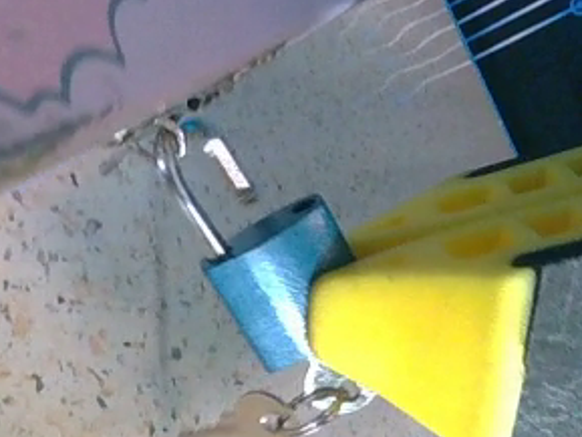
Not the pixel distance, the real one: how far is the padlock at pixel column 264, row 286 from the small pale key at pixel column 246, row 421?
7.6 cm

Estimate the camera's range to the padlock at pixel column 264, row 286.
13.8 cm

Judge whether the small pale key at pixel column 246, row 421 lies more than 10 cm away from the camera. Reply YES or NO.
YES

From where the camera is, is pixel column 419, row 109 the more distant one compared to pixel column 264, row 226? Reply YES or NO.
YES

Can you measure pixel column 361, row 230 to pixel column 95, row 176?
7.1 cm

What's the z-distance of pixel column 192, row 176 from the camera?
22.6 cm

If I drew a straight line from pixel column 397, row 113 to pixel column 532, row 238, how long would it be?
31.0 cm

